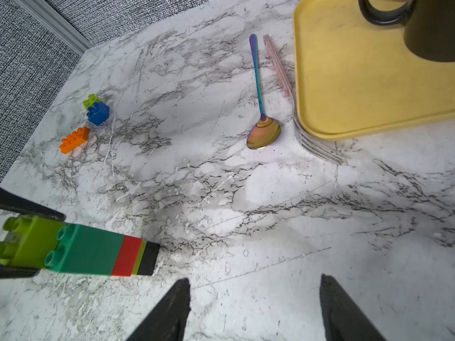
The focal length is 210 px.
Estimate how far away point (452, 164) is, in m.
0.158
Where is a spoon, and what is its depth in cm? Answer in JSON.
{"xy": [265, 132], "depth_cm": 22.3}
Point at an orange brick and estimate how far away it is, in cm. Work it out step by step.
Location: (75, 139)
Opposite edges: (60, 149), (89, 130)
Size in the image = √((89 − 60)² + (149 − 130)²) = 35 px
True size ≈ 7.2 cm
Depth = focal length × true size ÷ size in the image = 210 × 7.2 ÷ 35 = 43.2 cm
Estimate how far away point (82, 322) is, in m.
0.243
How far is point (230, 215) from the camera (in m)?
0.219
